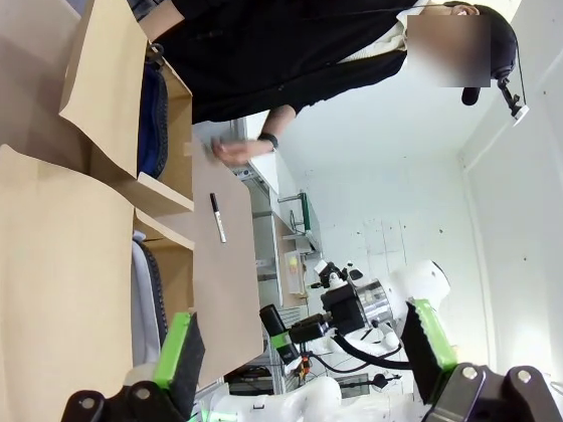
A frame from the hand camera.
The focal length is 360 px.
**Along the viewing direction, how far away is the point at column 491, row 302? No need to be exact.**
281 centimetres

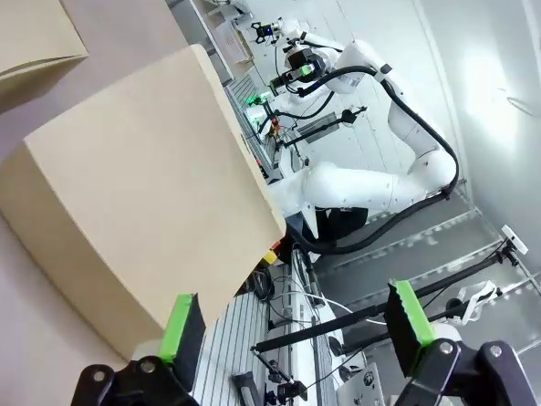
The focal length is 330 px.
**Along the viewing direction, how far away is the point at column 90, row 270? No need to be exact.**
25 centimetres

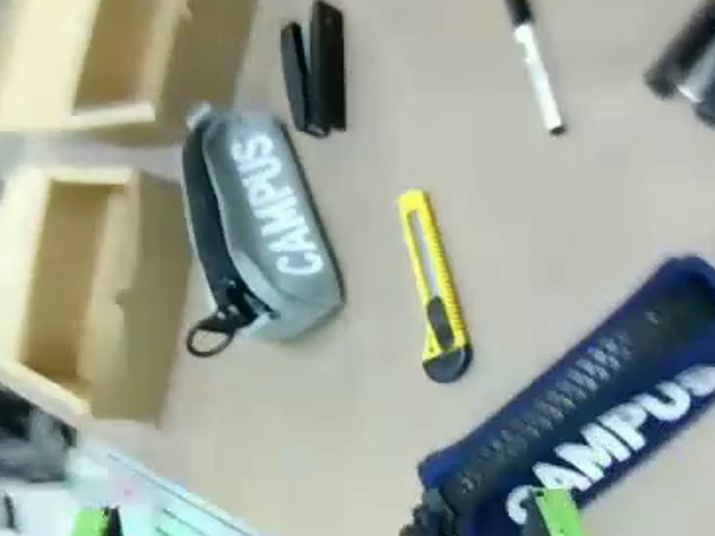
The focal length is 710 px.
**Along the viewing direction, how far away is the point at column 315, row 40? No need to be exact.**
59 centimetres

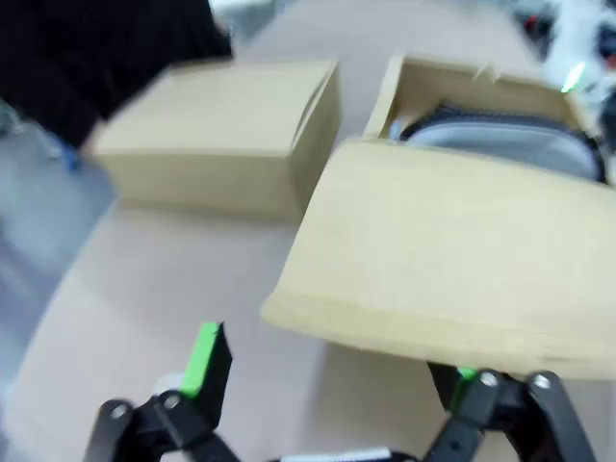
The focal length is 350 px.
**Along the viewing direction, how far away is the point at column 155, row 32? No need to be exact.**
48 centimetres

